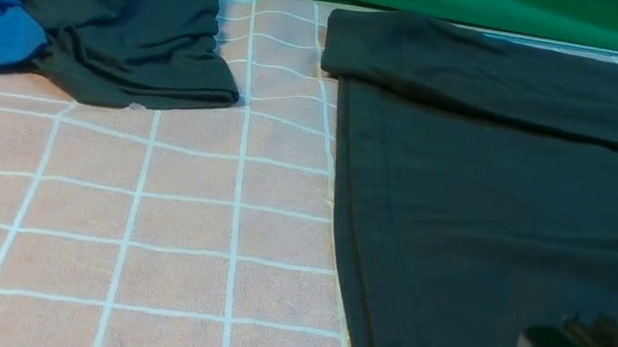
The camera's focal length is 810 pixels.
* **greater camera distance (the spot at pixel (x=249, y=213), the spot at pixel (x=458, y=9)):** The spot at pixel (x=458, y=9)
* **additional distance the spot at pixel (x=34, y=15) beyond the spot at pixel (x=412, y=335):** 16 cm
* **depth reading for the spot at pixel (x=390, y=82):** 53 cm
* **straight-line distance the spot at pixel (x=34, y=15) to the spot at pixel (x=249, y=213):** 21 cm
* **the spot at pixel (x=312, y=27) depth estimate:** 62 cm
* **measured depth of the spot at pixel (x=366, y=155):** 46 cm
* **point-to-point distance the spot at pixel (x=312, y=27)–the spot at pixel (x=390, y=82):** 11 cm
